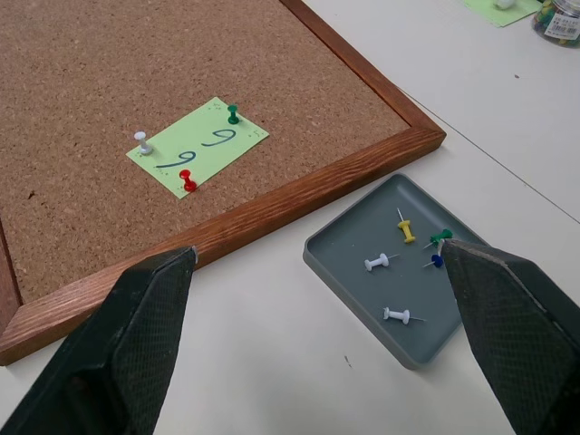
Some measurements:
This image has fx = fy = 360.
| camera range to the tray located at x=349, y=257 (m) | 0.212 |
| 3D dist the tray located at x=349, y=257 to the surface at x=44, y=167 (m) | 0.192 |
| depth order the surface at x=448, y=254 vs the surface at x=232, y=84 - farther | surface at x=232, y=84 |
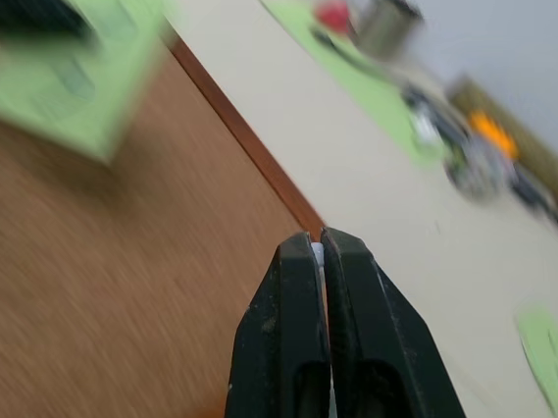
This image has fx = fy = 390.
| camera range to the surface at x=105, y=302 (m) | 0.177 |
| 3D dist the surface at x=437, y=107 to the surface at x=173, y=142 (m) | 0.428 |
| depth order the surface at x=24, y=220 vs the surface at x=277, y=169 - farther | surface at x=277, y=169 |
